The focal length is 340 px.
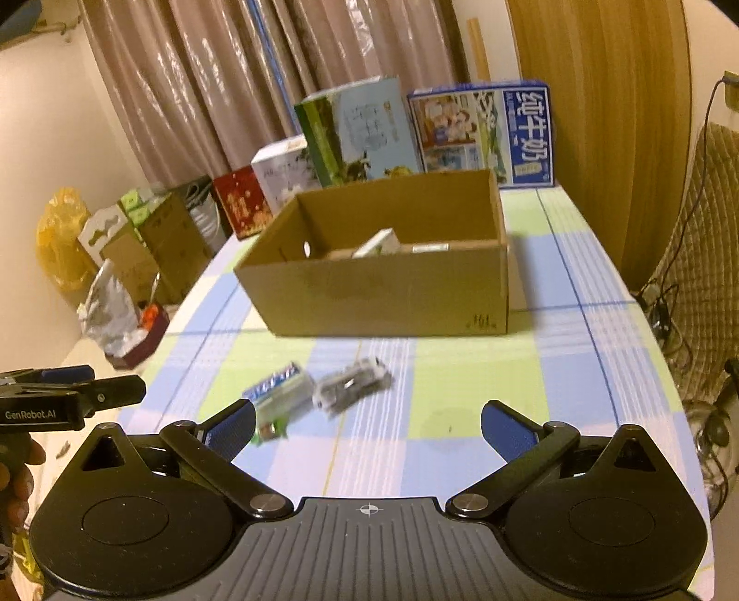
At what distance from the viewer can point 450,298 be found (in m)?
0.370

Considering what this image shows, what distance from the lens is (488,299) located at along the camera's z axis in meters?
0.358

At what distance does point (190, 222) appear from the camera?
1398 mm

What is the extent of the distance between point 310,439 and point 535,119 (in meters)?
0.653

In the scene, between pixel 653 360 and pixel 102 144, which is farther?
pixel 102 144

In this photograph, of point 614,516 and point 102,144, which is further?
point 102,144

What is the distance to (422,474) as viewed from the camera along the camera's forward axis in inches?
11.83

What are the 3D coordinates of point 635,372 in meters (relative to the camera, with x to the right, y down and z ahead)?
(0.296, 0.059, 0.298)

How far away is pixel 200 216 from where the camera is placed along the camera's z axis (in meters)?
1.468

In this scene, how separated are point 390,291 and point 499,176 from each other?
430 mm

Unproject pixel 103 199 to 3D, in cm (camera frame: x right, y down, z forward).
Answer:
(-147.5, -67.1, 141.7)

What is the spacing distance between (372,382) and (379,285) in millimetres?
112

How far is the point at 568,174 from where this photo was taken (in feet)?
2.182

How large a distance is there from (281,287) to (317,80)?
4.308 ft

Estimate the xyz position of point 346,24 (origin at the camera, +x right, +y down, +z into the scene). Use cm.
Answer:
(-9.4, -121.6, 103.7)

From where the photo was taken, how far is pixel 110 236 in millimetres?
1236

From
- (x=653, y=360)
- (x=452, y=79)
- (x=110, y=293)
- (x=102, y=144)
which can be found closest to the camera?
(x=653, y=360)

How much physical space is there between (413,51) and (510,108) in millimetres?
960

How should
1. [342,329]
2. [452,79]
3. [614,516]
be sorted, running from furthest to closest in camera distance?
[452,79], [342,329], [614,516]

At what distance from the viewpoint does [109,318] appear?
1.029 metres

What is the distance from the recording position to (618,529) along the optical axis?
0.040 metres

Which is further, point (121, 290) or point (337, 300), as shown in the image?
point (121, 290)

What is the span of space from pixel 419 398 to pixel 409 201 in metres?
0.307
